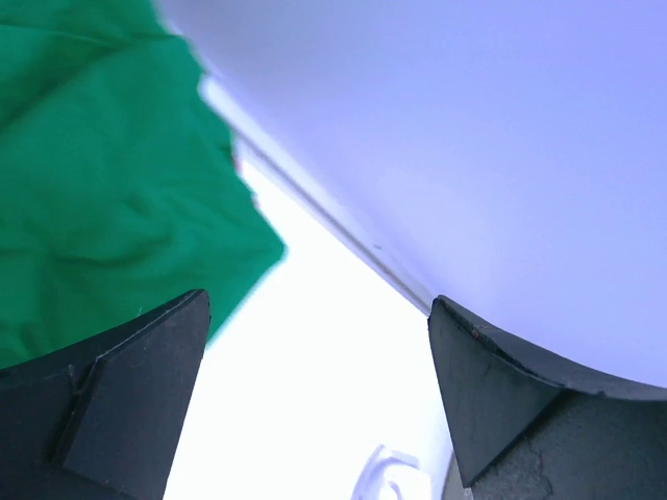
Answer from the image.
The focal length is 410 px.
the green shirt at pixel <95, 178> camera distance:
26 cm.
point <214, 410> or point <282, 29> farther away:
Point <214, 410>.
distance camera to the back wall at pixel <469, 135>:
32 cm.
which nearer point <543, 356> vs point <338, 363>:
Point <543, 356>.
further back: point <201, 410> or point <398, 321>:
Point <398, 321>.
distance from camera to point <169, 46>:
27 cm.
